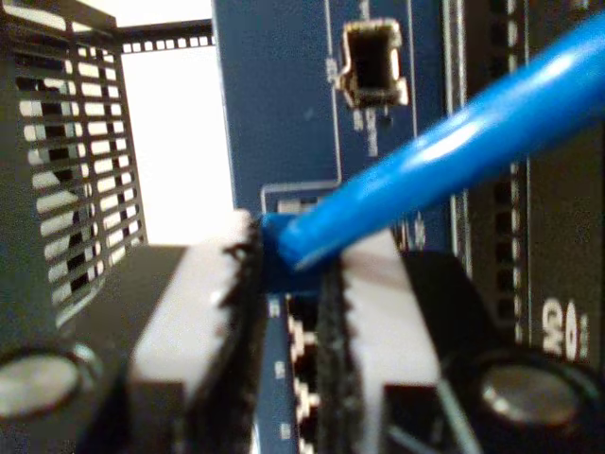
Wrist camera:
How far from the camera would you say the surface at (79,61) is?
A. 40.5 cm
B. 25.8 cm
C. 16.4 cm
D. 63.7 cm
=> A
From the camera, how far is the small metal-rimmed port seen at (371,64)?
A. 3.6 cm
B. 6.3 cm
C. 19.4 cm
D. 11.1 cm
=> D
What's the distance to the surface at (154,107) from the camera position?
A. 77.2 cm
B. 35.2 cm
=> A
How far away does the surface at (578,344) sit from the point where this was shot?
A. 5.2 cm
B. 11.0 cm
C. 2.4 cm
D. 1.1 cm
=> B
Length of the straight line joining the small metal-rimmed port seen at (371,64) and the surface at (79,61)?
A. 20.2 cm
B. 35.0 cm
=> B
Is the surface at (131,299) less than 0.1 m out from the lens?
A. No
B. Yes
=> B
